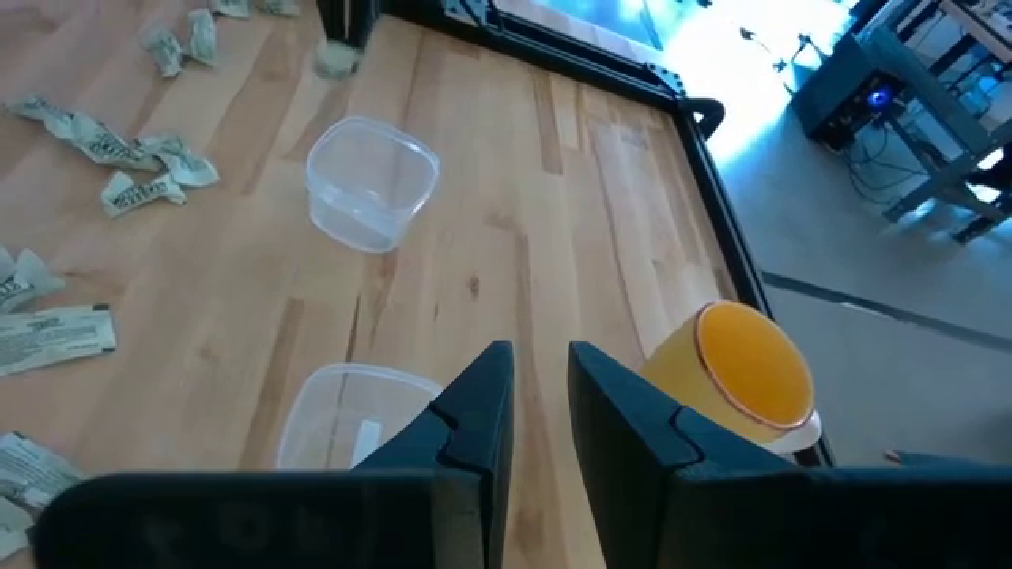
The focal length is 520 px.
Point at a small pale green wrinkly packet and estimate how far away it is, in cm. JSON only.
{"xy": [128, 195], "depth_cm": 32.5}
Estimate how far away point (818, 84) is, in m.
3.140
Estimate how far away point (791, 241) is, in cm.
234.0
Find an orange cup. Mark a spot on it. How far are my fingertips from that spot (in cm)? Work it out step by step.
Where the fingertips would meet: pixel (554, 369), depth ≈ 10.9 cm
Orange cup: pixel (729, 365), depth ≈ 33.1 cm
Forward = object depth − fingertip depth = 33.1 − 10.9 = 22.2 cm
Right of the fingertips ≈ 13.5 cm
Down from the fingertips ≈ 3.6 cm
Distance = √(forward² + right² + down²) = √(22.2² + 13.5² + 3.6²) = 26.2 cm
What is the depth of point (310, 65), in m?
0.486
